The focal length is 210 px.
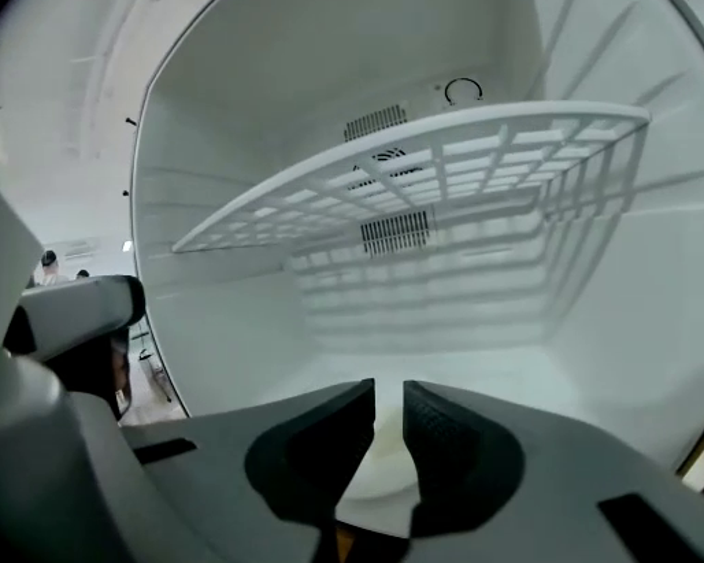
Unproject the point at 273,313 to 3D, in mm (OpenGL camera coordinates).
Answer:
(-119, -47, -305)

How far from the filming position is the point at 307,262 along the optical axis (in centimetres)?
32.7

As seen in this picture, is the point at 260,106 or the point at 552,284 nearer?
the point at 552,284

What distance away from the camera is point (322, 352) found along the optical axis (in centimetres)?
34.8

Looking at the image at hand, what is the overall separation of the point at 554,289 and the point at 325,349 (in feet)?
1.106

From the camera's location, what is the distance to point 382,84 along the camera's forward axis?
21.0 cm

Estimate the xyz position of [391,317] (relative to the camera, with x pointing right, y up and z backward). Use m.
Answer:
(0.053, -0.050, -0.280)

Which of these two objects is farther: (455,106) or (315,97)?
(315,97)

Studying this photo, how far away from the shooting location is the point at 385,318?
0.932ft

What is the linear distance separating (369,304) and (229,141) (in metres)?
0.327

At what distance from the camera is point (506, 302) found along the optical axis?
0.675 feet

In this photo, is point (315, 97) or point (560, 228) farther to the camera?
point (315, 97)

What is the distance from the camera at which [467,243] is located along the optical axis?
217 millimetres

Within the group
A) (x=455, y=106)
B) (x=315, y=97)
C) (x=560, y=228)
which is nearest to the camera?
(x=560, y=228)

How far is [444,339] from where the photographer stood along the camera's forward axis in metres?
0.251

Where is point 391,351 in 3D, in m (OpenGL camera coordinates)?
(0.055, -0.103, -0.290)

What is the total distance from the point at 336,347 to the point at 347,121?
342mm

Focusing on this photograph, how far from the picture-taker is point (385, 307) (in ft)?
0.923

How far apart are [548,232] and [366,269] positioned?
227 mm

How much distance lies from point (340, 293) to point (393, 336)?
10.0cm

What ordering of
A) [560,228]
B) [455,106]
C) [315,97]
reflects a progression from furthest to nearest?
1. [315,97]
2. [455,106]
3. [560,228]

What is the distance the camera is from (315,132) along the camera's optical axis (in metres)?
0.274

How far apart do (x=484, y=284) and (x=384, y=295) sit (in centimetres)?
13.0
